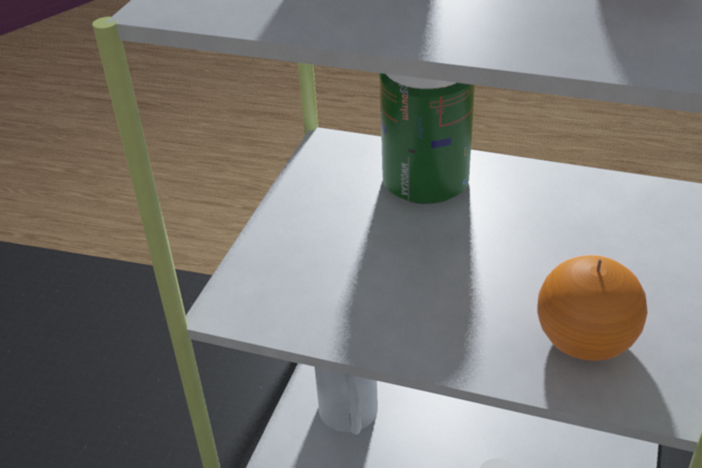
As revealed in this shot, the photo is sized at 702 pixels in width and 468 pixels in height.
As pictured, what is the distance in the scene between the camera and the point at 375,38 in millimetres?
508

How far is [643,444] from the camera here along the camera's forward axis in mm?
924

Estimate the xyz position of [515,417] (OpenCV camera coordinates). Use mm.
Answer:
(180, 201, 957)

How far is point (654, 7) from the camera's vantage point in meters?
0.523

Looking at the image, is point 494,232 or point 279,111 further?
point 279,111

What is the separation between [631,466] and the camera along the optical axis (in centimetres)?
90.3

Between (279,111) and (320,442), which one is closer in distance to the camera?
(320,442)

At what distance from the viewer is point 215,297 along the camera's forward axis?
28.94 inches

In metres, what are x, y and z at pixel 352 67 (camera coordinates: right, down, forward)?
(0.001, -0.095, 0.503)

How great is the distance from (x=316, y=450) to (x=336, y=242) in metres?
0.271

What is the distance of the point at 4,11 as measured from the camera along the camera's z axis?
130.33 inches

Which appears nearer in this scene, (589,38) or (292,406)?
(589,38)

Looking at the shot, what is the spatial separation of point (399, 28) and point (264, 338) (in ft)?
0.948

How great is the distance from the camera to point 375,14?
533 millimetres

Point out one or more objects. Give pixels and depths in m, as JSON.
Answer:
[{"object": "jar", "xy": [425, 137], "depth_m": 0.767}]

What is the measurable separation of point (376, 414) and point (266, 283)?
287 millimetres

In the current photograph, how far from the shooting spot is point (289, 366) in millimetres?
1043

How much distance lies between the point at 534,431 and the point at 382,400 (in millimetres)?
170
